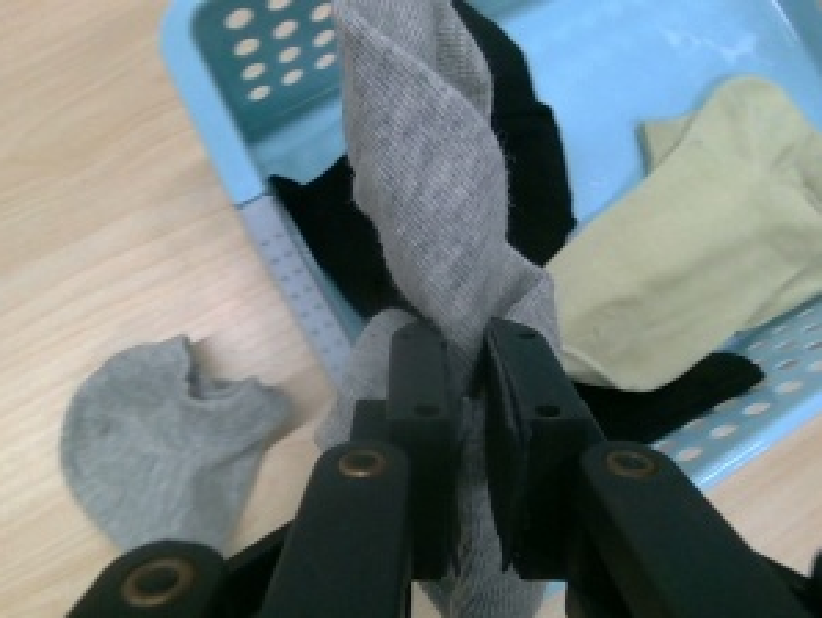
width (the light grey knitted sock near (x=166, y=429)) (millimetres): 75
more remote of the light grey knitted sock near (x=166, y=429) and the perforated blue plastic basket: perforated blue plastic basket
